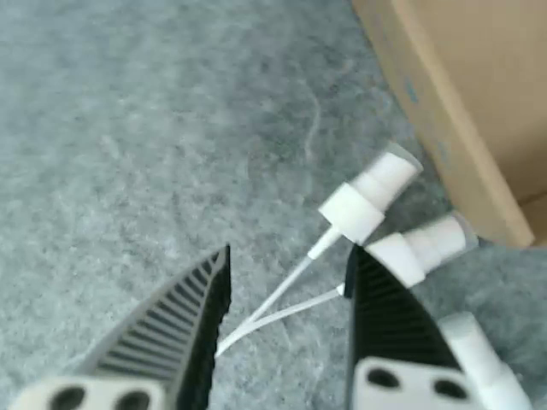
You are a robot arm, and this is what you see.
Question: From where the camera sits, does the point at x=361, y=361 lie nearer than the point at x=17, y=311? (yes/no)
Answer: Yes.

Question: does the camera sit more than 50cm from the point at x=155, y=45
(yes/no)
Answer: No.

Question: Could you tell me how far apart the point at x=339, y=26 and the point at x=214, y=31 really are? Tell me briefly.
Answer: Looks like 6.4cm.

